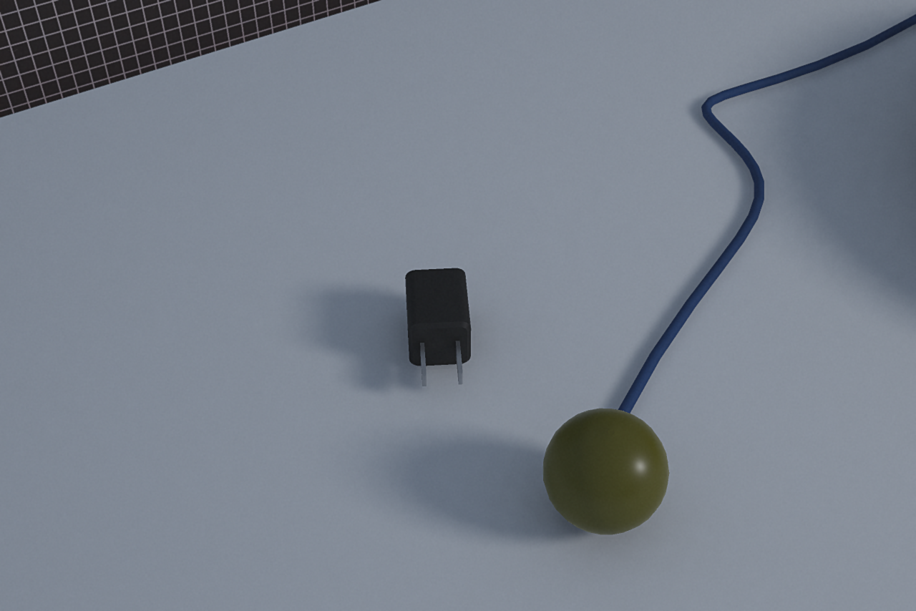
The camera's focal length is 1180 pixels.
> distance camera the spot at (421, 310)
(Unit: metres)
0.422
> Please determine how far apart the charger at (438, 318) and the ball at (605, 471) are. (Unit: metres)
0.093
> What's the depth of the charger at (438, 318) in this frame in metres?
0.419
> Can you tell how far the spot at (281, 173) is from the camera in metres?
0.511
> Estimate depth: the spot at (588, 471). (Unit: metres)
0.358
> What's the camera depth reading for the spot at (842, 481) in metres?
0.398
